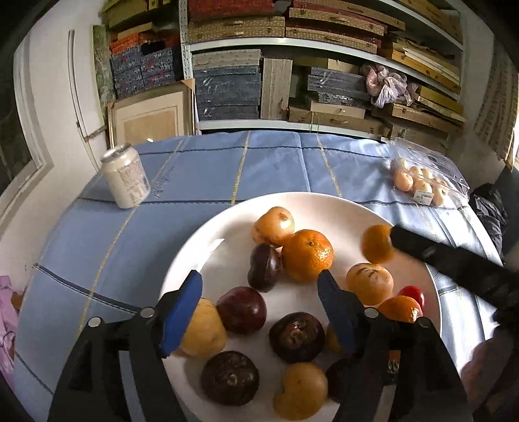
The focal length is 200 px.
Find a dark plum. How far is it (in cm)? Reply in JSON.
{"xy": [265, 267], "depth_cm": 15.4}
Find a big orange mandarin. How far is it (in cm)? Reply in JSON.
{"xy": [306, 254], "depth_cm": 15.9}
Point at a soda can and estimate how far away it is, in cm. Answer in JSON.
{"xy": [124, 176], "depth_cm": 22.7}
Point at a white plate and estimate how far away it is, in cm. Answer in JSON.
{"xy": [201, 259], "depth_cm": 18.0}
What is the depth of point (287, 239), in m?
0.18
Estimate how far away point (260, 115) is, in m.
1.09
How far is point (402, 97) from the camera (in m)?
0.77
